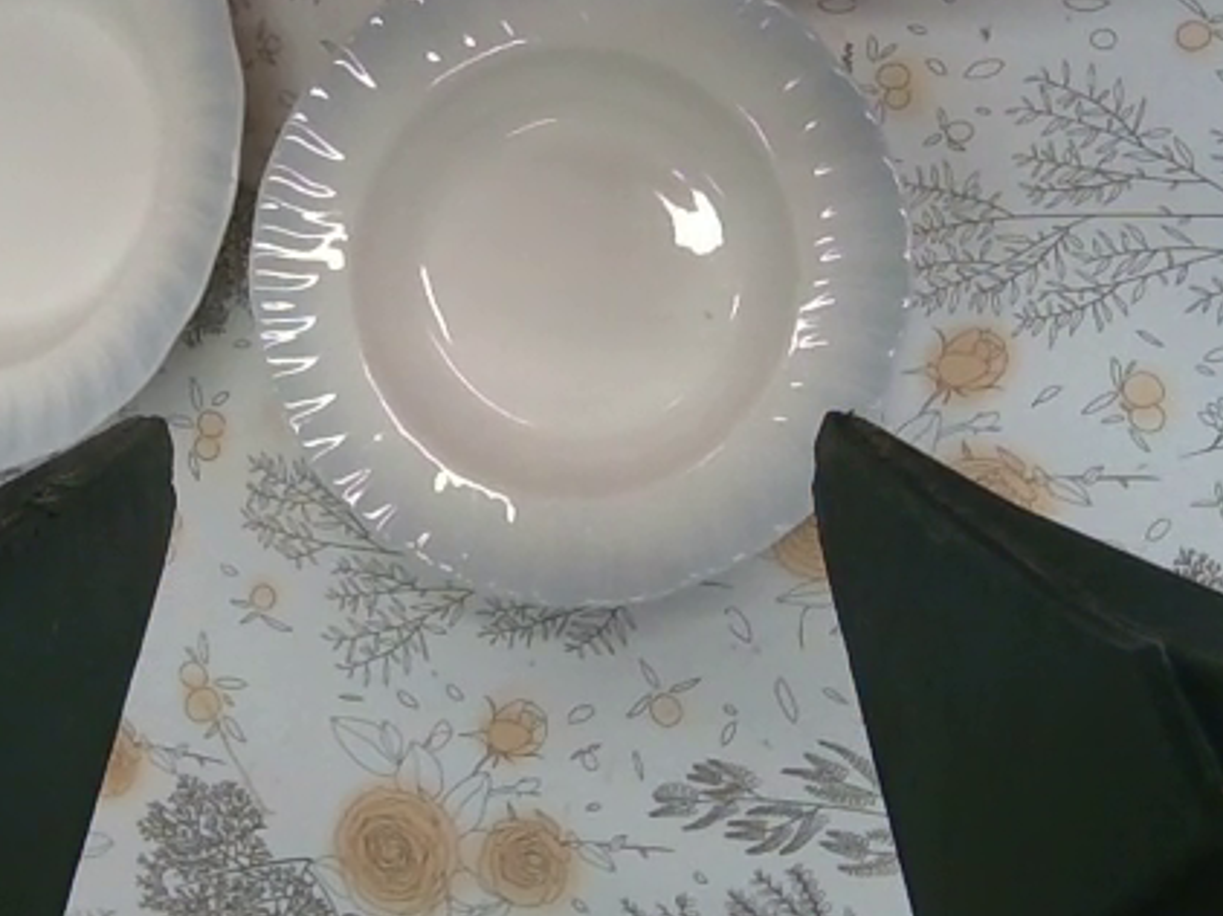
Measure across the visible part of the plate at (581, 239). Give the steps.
True span ≈ 17.7 cm
Edge pixels: (276, 373), (889, 168)
Apparent span = √((889 - 276)² + (373 - 168)²) = 646 px
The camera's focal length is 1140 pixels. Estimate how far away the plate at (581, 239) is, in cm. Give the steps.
Distance from the camera = focal length · true span / apparent span = 1140 · 17.7 / 646 = 31.2 cm
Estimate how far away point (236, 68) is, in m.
0.331
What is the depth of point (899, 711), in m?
0.117
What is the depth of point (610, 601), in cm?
30.3
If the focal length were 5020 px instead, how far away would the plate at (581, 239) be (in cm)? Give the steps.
Distance from the camera = focal length · true span / apparent span = 5020 · 17.7 / 646 = 137.5 cm
